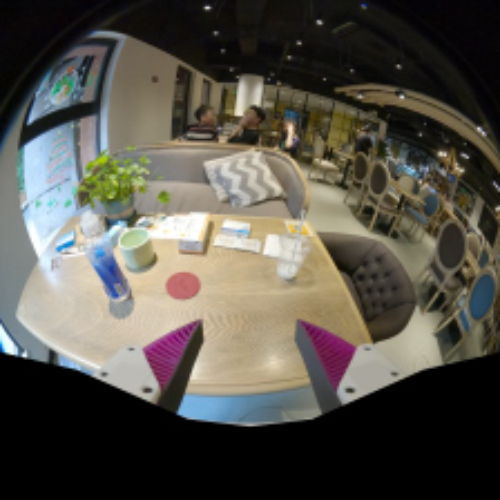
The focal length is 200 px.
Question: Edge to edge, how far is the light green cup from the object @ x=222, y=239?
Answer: 19 centimeters

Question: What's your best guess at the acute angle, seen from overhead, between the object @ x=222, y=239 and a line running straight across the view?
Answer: 4°

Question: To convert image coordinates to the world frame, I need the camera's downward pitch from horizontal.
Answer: 39°

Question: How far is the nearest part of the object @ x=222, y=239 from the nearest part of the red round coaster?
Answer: 14 centimeters

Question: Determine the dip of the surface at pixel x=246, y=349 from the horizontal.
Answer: 0°

